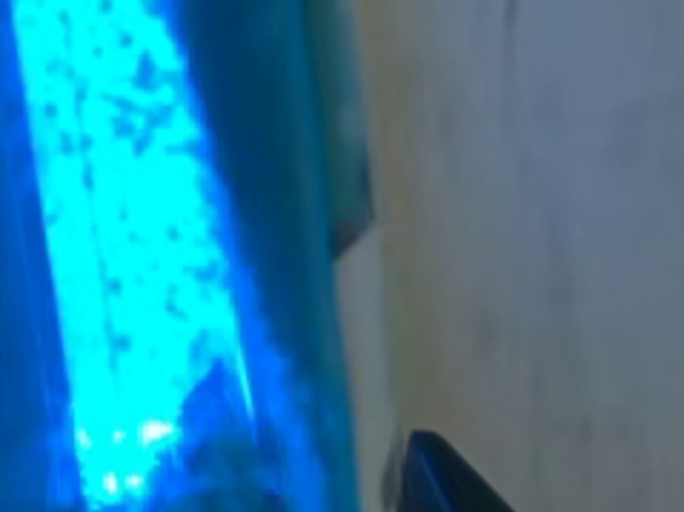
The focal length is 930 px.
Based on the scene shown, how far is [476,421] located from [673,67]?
80 millimetres

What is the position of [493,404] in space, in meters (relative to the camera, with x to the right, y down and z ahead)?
(0.030, 0.030, 0.202)

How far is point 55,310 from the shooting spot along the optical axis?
66mm

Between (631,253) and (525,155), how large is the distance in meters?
0.03

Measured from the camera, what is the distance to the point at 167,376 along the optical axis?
0.07 metres

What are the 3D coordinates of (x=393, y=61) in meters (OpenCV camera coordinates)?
(0.009, -0.037, 0.179)

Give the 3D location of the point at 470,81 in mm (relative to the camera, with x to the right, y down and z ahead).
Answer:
(23, -33, 179)

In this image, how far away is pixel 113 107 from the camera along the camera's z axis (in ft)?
0.22

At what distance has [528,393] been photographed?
20.0 cm

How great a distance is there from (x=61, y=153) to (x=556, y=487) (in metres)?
0.16

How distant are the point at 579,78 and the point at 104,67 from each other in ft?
0.42

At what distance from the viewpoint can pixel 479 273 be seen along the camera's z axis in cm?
19.2

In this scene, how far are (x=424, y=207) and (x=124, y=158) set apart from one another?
0.416ft

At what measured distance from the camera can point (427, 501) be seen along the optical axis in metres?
0.09

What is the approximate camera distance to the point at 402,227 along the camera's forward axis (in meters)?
0.19

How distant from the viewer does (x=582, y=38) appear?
0.17 m

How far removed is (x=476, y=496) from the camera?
82 mm
